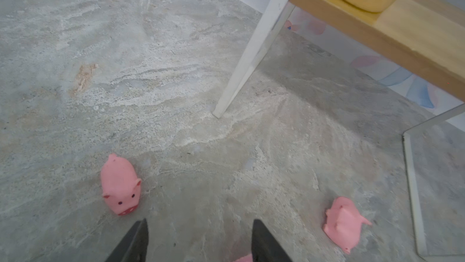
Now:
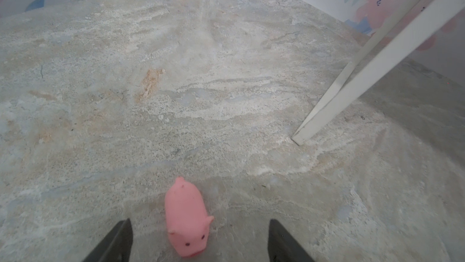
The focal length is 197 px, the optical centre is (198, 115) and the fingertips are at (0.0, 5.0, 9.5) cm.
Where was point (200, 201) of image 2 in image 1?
[131, 170]
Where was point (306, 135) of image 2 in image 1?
[221, 109]
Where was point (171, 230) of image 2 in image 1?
[104, 194]
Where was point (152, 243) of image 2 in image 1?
[92, 210]
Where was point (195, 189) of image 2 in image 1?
[126, 161]
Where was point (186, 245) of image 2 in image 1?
[119, 204]
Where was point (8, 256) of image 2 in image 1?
out of view
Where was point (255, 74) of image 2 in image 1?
[184, 63]
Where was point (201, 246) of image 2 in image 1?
[133, 203]
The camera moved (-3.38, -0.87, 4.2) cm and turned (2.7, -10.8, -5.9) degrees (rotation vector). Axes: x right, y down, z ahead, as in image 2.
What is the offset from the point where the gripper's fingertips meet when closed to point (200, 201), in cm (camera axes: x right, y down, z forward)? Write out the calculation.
In image 1: (131, 170)
Lens distortion: small
Corrected for the turn = (131, 170) rotated by (-2.7, 10.8, 5.9) degrees = (164, 172)
Shift in x = 164 − 200 = -36 px
Pixels from centre = 164 − 198 = -34 px
Depth = (focal length × move right − pixels from centre × move ahead) / shift = (197 × (-3.38) − (-34) × 4.2) / (-36) = (-665.86 − (-142.8)) / (-36) = -523.06 / (-36) = 14.5 cm
Right of the camera ≈ 0.1 cm
Down from the camera ≈ 5.9 cm
From the fingertips = (right, down, depth) − fingertips = (0.1, 5.9, 14.5) − (0.0, 5.0, 9.5) = (0.1, 0.9, 5.0) cm
Would the fingertips close on that exact spot? no
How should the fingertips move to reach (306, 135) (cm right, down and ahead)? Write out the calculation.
In image 1: (221, 109)
Lens distortion: small
Corrected for the turn = (221, 109) rotated by (-2.7, 10.8, 5.9) degrees = (260, 123)
Shift in x = 260 − 306 = -46 px
Pixels from centre = 260 − 198 = 62 px
Depth = (focal length × move right − pixels from centre × move ahead) / shift = (197 × (-3.38) − 62 × 4.2) / (-46) = (-665.86 − 260.4) / (-46) = -926.26 / (-46) = 20.1 cm
Right of the camera = (x − centre x) × depth / focal length = (306 − 198) × 20.1 / 197 = 11.0 cm
Down from the camera = (y − centre y) × depth / focal length = (135 − 115) × 20.1 / 197 = 2.0 cm
From the fingertips = (right, down, depth) − fingertips = (11.0, 2.0, 20.1) − (0.0, 5.0, 9.5) = (11.0, -3.0, 10.6) cm
Would the fingertips close on that exact spot? no
